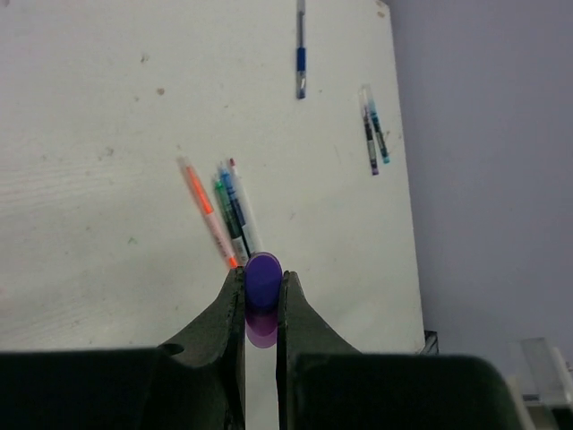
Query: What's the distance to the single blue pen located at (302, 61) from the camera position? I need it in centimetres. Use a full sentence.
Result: Seen from the camera, the single blue pen located at (302, 61) lies at a depth of 43.5 centimetres.
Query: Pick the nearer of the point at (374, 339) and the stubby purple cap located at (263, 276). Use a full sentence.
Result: Of the point at (374, 339) and the stubby purple cap located at (263, 276), the shallower in depth is the stubby purple cap located at (263, 276).
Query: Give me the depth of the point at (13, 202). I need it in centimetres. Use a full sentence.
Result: The range from the camera to the point at (13, 202) is 20.9 centimetres.
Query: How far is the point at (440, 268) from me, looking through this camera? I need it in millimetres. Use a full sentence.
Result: The point at (440, 268) has a depth from the camera of 749 millimetres.
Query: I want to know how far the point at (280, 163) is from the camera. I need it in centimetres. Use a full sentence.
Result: Looking through the camera, the point at (280, 163) is about 40.3 centimetres away.
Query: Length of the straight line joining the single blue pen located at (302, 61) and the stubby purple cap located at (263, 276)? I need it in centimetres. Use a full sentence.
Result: The straight-line distance between the single blue pen located at (302, 61) and the stubby purple cap located at (263, 276) is 37.6 centimetres.
